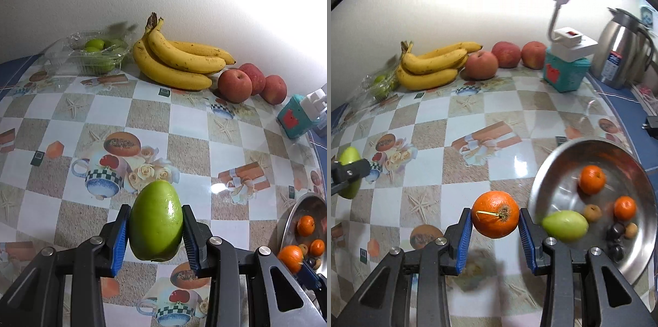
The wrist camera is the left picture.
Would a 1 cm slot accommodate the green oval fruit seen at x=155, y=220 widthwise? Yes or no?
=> no
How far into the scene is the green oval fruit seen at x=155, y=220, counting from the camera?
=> Close to 8.9 cm.
